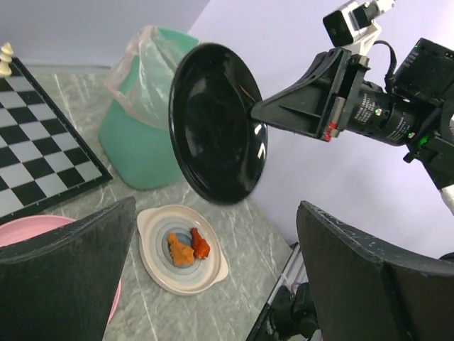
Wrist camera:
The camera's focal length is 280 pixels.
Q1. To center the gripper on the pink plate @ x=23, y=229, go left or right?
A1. left

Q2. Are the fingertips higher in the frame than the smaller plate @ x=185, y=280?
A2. yes

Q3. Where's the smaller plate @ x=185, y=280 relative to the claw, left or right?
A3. left

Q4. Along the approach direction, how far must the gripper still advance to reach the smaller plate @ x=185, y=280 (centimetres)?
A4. 9.4 cm

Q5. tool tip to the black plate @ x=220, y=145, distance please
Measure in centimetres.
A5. 13.5 cm

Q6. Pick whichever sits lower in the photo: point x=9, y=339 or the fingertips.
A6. point x=9, y=339

